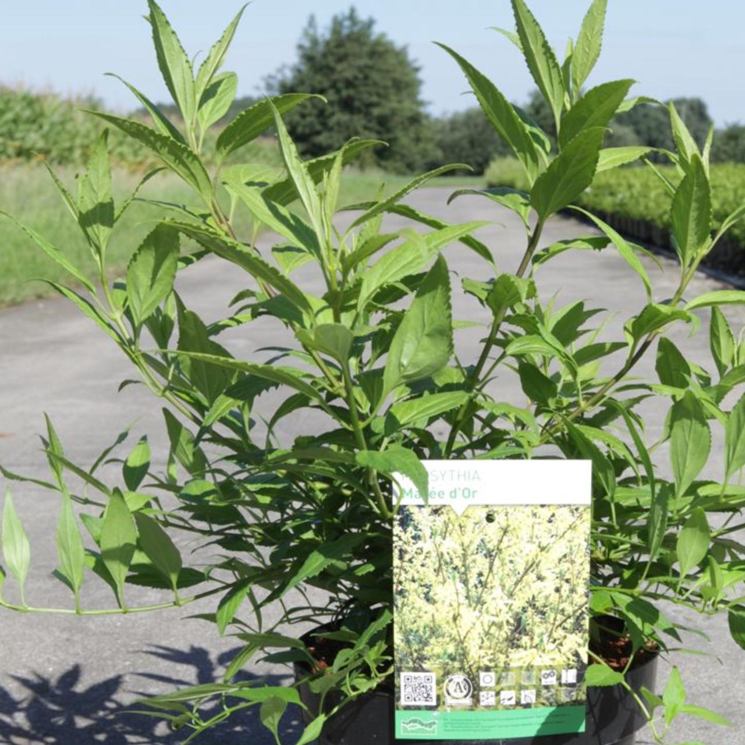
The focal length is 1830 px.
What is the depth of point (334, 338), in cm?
87.2
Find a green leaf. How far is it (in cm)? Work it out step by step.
Location: (263, 372)
Edges: (180, 353), (319, 393)
Apparent size = sqrt((319 - 180)**2 + (393 - 353)**2) = 145 px
Actual size ~ 7.2 cm
Depth = focal length * actual size / apparent size = 1830 * 7.2 / 145 = 90.9 cm
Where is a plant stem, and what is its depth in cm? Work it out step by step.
Location: (491, 340)
Edges: (444, 454), (540, 220)
Apparent size = sqrt((540 - 444)**2 + (454 - 220)**2) = 253 px
Actual size ~ 14.4 cm
Depth = focal length * actual size / apparent size = 1830 * 14.4 / 253 = 104.2 cm
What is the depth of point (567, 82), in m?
1.006
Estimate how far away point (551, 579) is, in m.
0.997
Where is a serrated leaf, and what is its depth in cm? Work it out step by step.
Location: (500, 116)
Edges: (438, 42), (539, 170)
Apparent size = sqrt((539 - 438)**2 + (170 - 42)**2) = 163 px
Actual size ~ 8.7 cm
Depth = focal length * actual size / apparent size = 1830 * 8.7 / 163 = 97.7 cm
